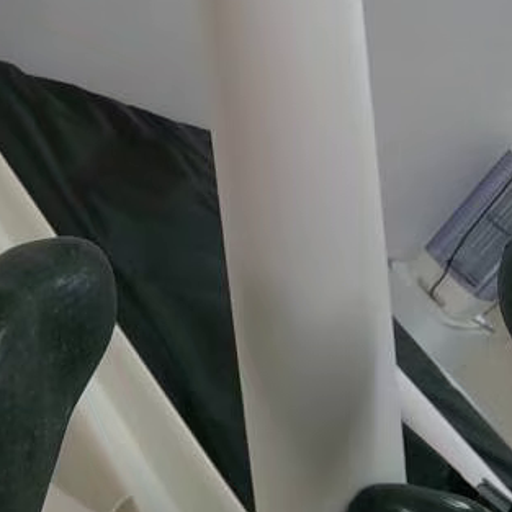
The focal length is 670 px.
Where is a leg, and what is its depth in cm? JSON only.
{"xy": [285, 226], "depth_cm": 13.0}
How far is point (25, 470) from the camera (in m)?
0.07
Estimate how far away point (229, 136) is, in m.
0.14
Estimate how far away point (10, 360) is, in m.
0.07
